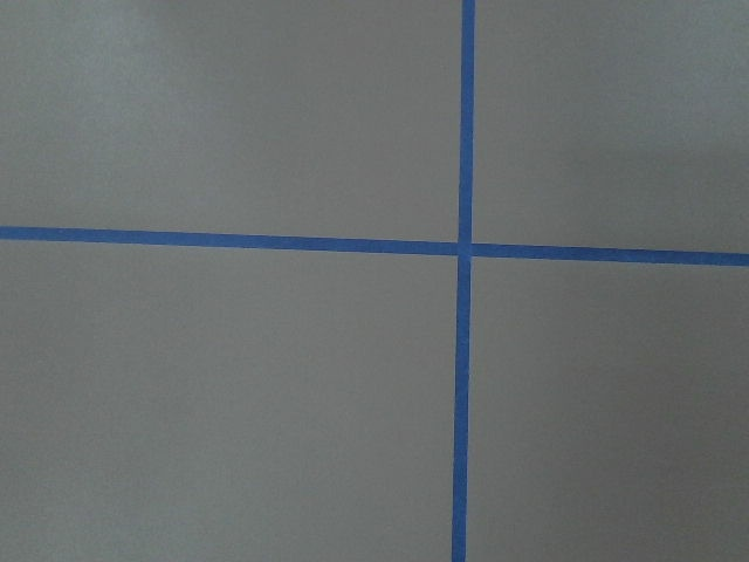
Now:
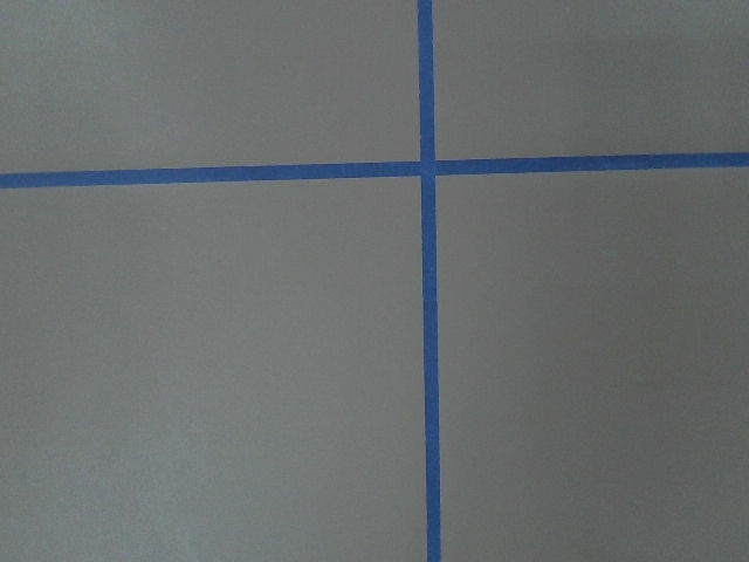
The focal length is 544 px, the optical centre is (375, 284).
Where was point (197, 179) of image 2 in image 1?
[252, 246]
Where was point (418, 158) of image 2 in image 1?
[456, 240]
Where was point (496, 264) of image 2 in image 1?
[525, 341]
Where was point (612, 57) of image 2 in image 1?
[631, 164]
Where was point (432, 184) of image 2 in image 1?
[468, 264]
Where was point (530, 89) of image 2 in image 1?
[558, 187]
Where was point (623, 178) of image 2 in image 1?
[642, 270]
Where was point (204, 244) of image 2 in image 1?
[252, 305]
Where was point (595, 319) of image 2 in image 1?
[618, 400]
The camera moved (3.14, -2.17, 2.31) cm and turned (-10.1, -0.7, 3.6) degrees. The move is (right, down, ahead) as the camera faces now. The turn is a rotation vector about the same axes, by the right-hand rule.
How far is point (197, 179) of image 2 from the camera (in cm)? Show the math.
Same point in image 1: (252, 246)
Lens distortion: small
With the camera's turn undone = (252, 246) rotated by (10.1, 0.7, -3.6) degrees = (250, 156)
Disparity in x = 250 − 197 = 53 px
Pixels from centre = 250 − 375 = -125 px
Depth = (focal length × move right − pixels from centre × move ahead) / disparity = (544 × 3.14 − (-125) × 2.31) / 53 = (1708.16 − (-288.75)) / 53 = 1996.91 / 53 = 37.7 cm
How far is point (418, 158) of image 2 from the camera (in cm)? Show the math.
Same point in image 1: (456, 240)
Lens distortion: small
With the camera's turn undone = (456, 240) rotated by (10.1, 0.7, -3.6) degrees = (459, 135)
Disparity in x = 459 − 418 = 41 px
Pixels from centre = 459 − 375 = 84 px
Depth = (focal length × move right − pixels from centre × move ahead) / disparity = (544 × 3.14 − 84 × 2.31) / 41 = (1708.16 − 194.04) / 41 = 1514.12 / 41 = 36.9 cm
